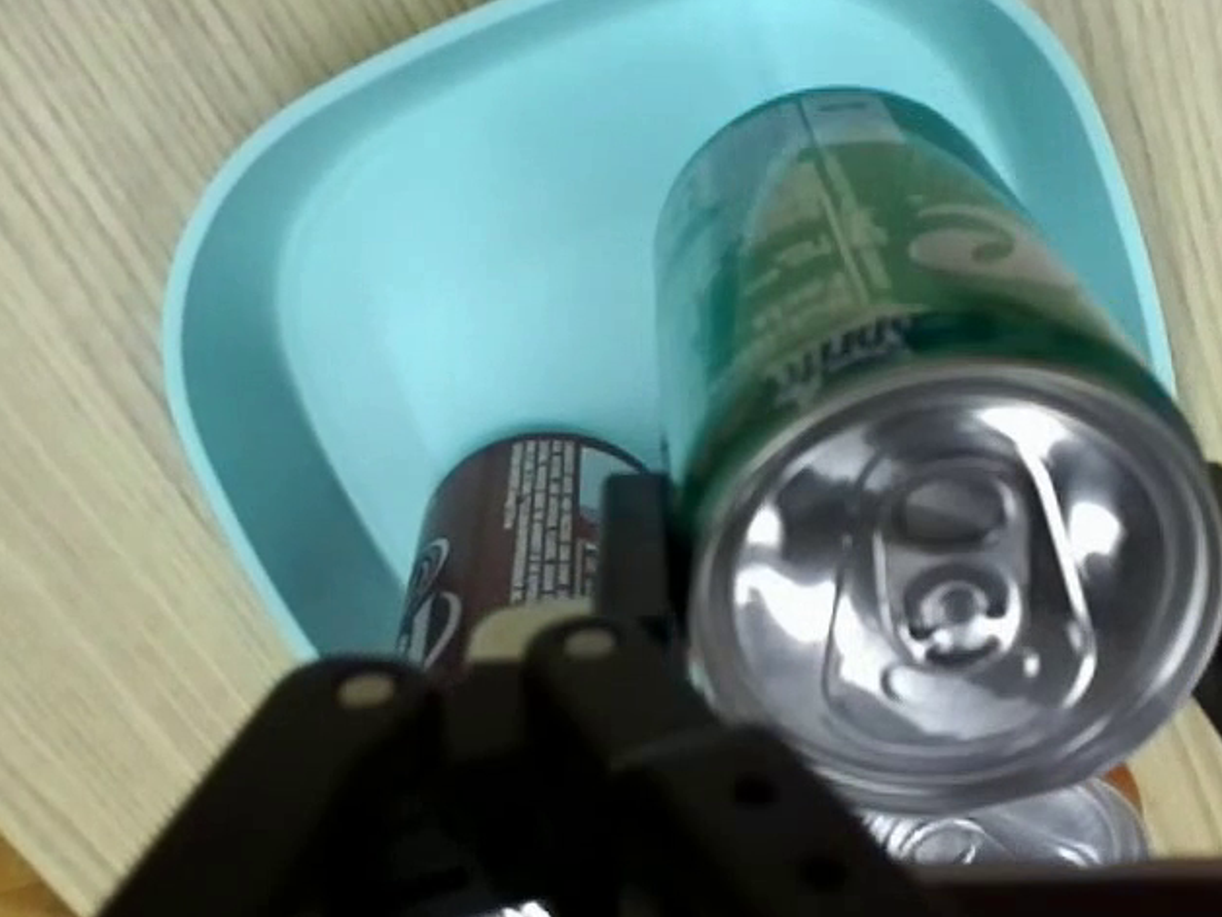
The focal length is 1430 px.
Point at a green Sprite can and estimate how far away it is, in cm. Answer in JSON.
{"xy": [948, 513], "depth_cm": 14.4}
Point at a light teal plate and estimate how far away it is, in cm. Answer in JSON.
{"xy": [413, 259], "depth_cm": 28.5}
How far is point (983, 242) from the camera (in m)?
0.163
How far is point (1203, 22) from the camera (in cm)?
27.6
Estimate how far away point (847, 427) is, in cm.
14.1
